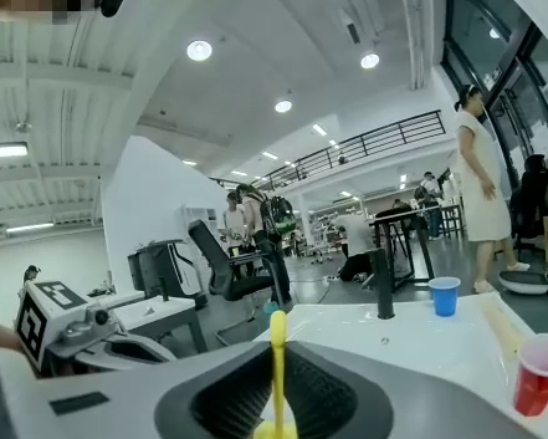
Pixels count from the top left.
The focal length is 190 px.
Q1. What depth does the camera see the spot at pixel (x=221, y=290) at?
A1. 124.5 cm

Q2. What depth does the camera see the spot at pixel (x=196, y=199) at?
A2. 435.2 cm

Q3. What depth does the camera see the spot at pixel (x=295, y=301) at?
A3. 200.6 cm

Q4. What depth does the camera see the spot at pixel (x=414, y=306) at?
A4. 38.2 cm

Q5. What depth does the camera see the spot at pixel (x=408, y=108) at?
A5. 493.1 cm

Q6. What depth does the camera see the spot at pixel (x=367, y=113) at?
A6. 574.4 cm

